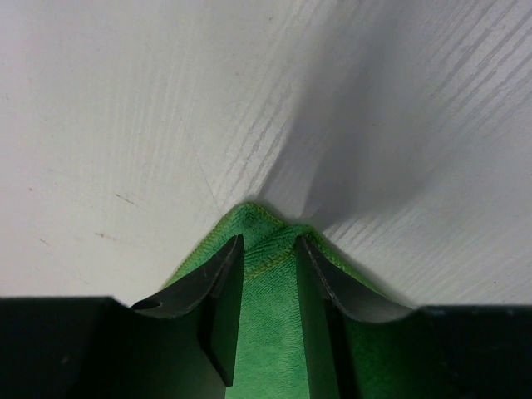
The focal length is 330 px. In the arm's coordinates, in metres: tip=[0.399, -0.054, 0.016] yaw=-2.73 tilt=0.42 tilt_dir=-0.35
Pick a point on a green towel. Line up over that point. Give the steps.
Green towel: at (270, 369)
Going straight down, the gripper lands at: (271, 240)
Gap right in the picture ≈ -0.002 m
Gap up in the picture ≈ -0.114 m
Picture right, in the arm's axes = (cos(yaw), sin(yaw)) = (cos(-2.73), sin(-2.73)) = (-0.916, -0.400)
Picture up, in the arm's axes = (-sin(yaw), cos(yaw)) = (0.400, -0.916)
Move = gap right * picture right + gap up * picture up = -0.002 * (-0.916, -0.400) + (-0.114) * (0.400, -0.916) = (-0.044, 0.105) m
Target = tip + move = (0.399, -0.054) + (-0.044, 0.105) = (0.355, 0.051) m
Length of the move = sqrt((-0.044)^2 + 0.105^2) = 0.114 m
Lined up before the move (within 0.02 m)? 0.114 >= 0.02, so no
